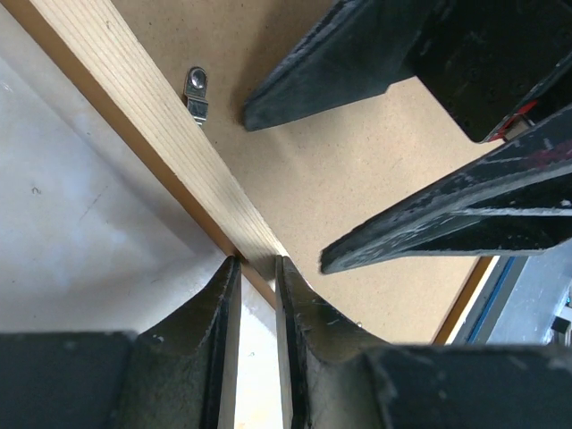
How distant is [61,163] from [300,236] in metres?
0.10

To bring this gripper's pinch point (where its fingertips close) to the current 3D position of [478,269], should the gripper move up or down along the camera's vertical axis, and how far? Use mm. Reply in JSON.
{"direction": "down", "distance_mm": 29}

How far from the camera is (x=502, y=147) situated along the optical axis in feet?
0.29

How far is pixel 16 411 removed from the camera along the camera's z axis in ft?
0.09

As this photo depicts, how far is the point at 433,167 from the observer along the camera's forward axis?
0.24 metres

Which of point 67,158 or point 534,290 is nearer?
point 67,158

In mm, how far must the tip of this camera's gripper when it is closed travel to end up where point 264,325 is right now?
51

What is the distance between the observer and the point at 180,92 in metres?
0.12

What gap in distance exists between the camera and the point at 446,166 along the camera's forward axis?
0.25m

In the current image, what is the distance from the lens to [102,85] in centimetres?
9.0

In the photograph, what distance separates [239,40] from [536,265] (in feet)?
1.93

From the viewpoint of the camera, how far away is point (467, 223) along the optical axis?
12.0 cm

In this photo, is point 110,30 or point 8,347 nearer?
point 8,347

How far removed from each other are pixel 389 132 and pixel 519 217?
83mm

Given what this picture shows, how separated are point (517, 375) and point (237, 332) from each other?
0.09m

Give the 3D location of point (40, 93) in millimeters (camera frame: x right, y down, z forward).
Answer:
(-64, -32, 96)

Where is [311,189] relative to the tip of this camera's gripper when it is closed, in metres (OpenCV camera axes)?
(0.022, -0.030, 0.021)

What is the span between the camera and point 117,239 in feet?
0.40

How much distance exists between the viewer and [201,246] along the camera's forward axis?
0.15 m

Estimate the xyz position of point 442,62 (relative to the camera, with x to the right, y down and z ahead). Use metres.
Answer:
(0.057, -0.056, 0.145)

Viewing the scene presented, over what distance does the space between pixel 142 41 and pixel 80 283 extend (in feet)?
0.25

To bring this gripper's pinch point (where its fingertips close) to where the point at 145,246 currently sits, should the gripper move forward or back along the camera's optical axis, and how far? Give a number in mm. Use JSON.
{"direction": "back", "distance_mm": 19}

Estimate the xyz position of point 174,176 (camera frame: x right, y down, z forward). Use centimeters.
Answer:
(-3.3, -1.1, 11.2)

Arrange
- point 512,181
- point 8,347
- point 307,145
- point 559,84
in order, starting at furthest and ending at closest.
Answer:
point 307,145 → point 559,84 → point 512,181 → point 8,347

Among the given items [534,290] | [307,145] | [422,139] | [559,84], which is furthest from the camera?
[534,290]

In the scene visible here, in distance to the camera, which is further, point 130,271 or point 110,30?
point 130,271

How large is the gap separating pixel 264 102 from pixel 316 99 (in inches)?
0.87
